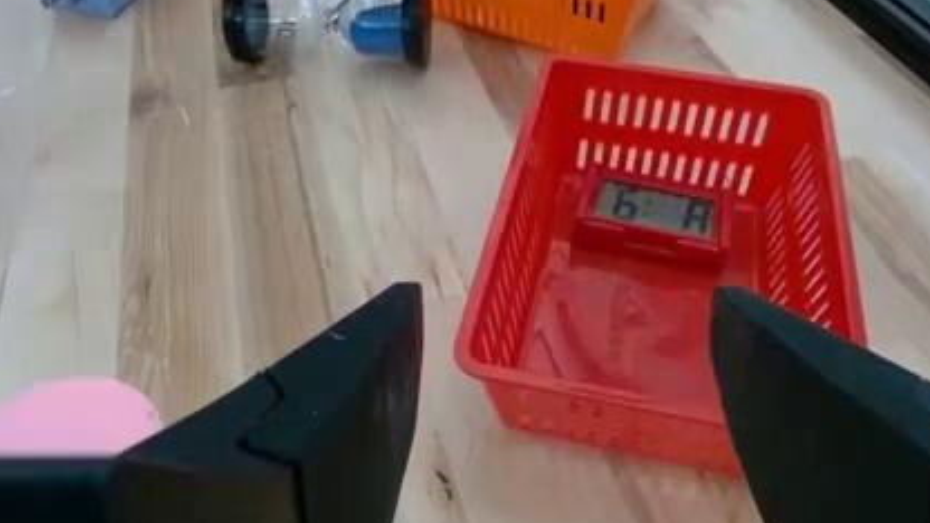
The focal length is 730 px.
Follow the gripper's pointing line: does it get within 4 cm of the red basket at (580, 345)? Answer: no
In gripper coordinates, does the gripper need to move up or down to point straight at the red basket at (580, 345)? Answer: Shift down.
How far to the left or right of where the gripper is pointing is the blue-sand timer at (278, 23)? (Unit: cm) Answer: From here, 13.6 cm left.
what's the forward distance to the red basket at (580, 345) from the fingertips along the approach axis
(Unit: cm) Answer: Still 13.5 cm.
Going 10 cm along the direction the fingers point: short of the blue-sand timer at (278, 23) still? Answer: yes
